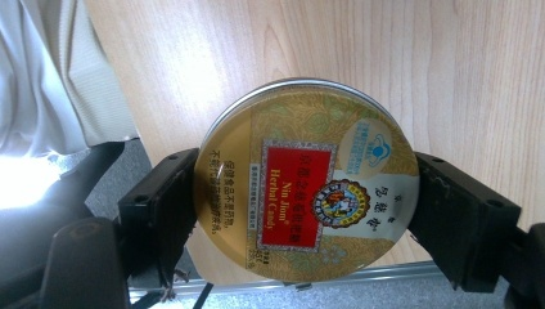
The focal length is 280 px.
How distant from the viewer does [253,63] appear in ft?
0.69

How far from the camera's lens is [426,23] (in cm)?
19.5

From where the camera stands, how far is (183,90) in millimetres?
223

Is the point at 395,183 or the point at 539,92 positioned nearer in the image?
the point at 395,183

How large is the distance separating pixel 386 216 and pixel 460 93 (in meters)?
0.18

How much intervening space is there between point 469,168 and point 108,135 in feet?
1.18

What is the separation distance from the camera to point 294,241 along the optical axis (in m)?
0.09

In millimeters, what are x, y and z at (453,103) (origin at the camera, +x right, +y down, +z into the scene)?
(143, -41, 218)

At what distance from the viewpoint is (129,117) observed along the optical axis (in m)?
0.29

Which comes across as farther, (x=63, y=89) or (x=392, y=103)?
(x=63, y=89)

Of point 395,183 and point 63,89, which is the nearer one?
point 395,183

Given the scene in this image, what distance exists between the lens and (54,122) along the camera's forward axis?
28.6cm

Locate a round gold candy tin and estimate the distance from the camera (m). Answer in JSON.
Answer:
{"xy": [307, 180], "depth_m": 0.081}

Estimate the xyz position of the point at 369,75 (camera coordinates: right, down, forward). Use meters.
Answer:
(0.075, -0.061, 0.212)

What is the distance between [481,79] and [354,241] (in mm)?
198

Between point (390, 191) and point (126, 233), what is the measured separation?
0.236 ft

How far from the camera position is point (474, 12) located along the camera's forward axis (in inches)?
7.52

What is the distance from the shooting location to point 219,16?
7.84 inches
